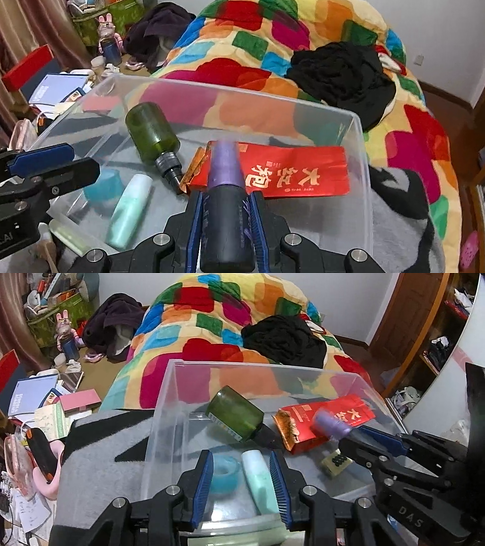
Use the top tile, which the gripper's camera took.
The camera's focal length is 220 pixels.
| the green bottle seen at (152, 131) physical width (centimetres) | 4 |
| depth at the purple-and-black bottle seen at (226, 203) (centimetres) | 11 |
| farthest of the red packet seen at (299, 173) and the blue tape roll seen at (103, 187) | blue tape roll |
